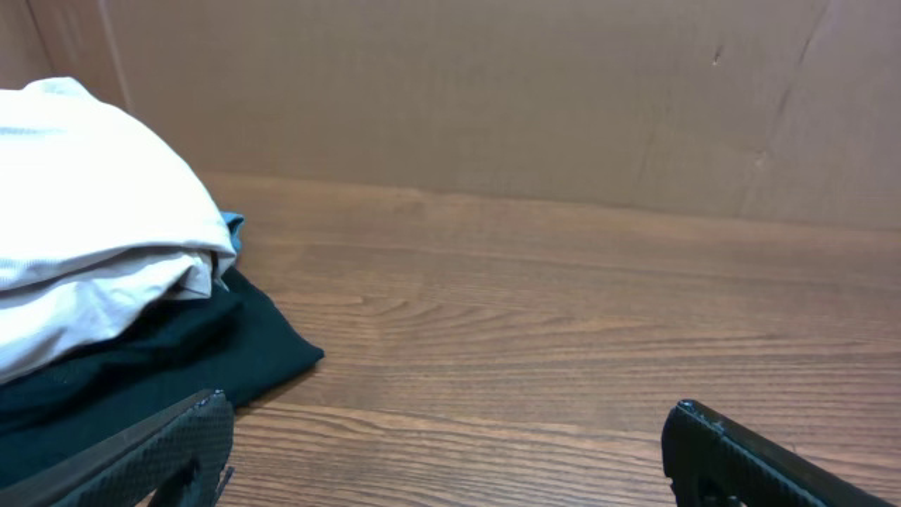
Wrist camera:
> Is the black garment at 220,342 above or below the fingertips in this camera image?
Above
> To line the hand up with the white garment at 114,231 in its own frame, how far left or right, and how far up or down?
17.9 cm to the left and 2.3 cm down
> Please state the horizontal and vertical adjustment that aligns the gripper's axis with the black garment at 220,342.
14.9 cm to the left and 10.7 cm down
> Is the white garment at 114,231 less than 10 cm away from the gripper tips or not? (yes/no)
No
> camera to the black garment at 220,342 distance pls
Approximately 29.2 cm
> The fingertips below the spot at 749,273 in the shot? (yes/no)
Yes
